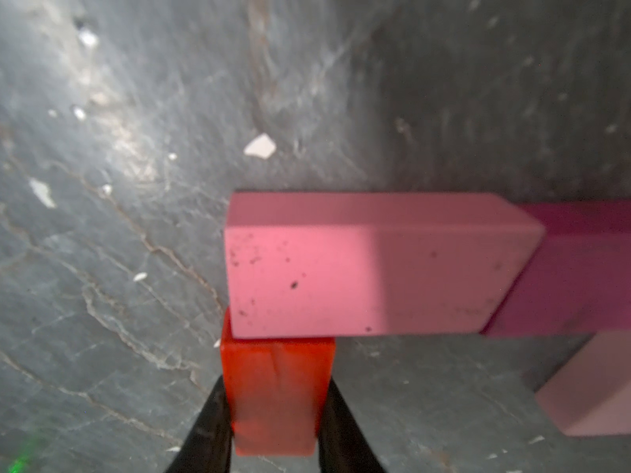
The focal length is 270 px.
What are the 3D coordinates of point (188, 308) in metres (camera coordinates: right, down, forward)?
(-0.037, 0.019, 0.072)

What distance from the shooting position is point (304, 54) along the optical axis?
0.152ft

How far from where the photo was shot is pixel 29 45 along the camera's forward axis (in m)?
0.037

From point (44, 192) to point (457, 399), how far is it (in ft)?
0.513

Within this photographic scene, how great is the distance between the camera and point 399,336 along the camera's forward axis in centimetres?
9.3

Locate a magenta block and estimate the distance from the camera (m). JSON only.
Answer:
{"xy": [590, 278], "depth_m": 0.066}

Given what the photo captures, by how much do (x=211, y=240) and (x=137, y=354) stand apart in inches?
1.98

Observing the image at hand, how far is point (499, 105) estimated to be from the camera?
0.190ft

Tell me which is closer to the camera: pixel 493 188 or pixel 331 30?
pixel 331 30

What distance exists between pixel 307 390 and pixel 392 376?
46 millimetres

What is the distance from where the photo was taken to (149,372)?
84 mm

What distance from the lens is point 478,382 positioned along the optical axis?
11.7 cm

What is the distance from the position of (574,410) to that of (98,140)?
0.169 meters

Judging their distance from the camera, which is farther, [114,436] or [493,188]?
[114,436]

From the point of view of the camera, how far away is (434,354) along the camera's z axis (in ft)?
0.334

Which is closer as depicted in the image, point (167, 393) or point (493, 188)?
point (493, 188)

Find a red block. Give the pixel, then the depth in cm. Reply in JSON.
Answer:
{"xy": [274, 410], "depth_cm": 7.8}

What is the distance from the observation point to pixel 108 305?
2.61 inches

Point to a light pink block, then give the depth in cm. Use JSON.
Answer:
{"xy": [363, 266], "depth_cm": 5.4}

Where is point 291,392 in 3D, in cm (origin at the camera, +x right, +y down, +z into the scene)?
(-0.7, 4.1, 7.4)
